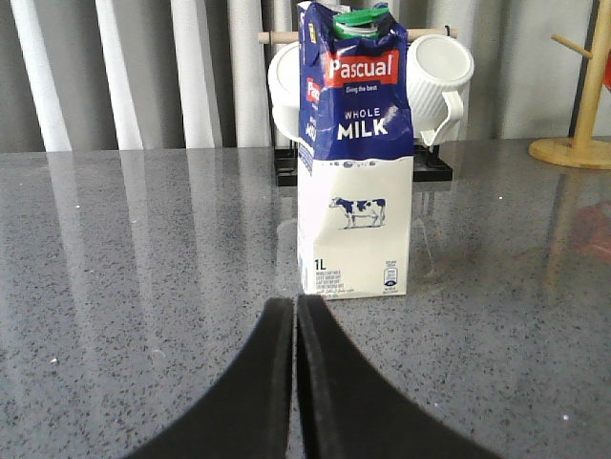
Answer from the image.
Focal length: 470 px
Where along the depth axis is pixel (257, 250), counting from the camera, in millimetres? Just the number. 423
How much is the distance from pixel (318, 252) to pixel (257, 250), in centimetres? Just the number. 10.7
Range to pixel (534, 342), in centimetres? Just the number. 29.9
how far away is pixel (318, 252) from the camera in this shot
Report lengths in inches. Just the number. 13.0
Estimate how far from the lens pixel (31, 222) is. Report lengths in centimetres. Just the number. 49.1
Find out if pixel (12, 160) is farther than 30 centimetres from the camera Yes.
